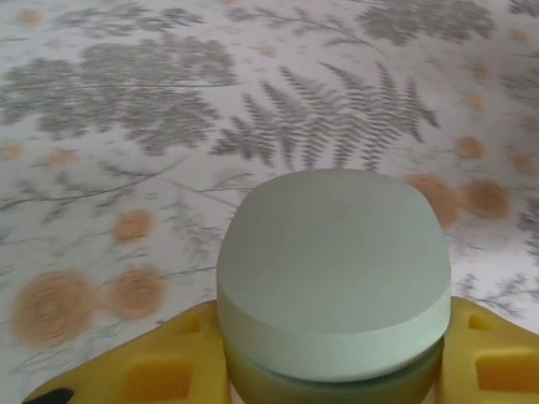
**With the gripper opened to 70 millimeters, will the pale grey-green oval pod at (333,267) fit between the fingers?**
yes

**Range to the pale grey-green oval pod at (333,267)? Answer in a sentence.**
The depth of the pale grey-green oval pod at (333,267) is 73 millimeters.

